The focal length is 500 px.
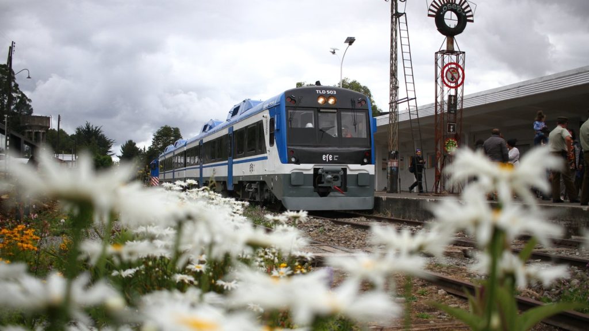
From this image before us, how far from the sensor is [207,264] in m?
1.52

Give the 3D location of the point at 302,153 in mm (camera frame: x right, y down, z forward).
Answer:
(204, -288, 12336)

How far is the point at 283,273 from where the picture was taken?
232 cm

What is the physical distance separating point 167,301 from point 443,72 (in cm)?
1748

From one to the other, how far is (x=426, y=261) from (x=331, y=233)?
11.5 ft

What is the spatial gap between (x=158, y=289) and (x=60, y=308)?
1.46 m

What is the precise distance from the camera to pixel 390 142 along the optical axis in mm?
20078

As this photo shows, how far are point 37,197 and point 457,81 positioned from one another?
13769 millimetres

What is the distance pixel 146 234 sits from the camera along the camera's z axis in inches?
89.8

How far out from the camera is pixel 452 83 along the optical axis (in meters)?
17.1

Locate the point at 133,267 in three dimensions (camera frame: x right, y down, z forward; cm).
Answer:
(-80, 51, 251)

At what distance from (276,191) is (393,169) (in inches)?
335

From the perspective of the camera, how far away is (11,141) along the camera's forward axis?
8.26m

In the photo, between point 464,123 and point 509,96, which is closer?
point 509,96

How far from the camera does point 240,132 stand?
1545 centimetres

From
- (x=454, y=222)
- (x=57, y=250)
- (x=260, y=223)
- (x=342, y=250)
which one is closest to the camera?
(x=454, y=222)

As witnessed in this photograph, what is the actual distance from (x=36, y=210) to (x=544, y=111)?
615 inches

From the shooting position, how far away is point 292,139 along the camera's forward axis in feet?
40.4

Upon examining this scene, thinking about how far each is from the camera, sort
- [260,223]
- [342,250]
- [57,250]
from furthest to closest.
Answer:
1. [260,223]
2. [342,250]
3. [57,250]

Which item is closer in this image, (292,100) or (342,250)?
(342,250)

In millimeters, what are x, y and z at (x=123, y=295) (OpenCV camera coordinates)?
(-819, 626, 2424)

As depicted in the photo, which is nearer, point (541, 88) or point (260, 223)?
point (260, 223)

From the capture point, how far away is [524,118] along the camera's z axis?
61.2 feet
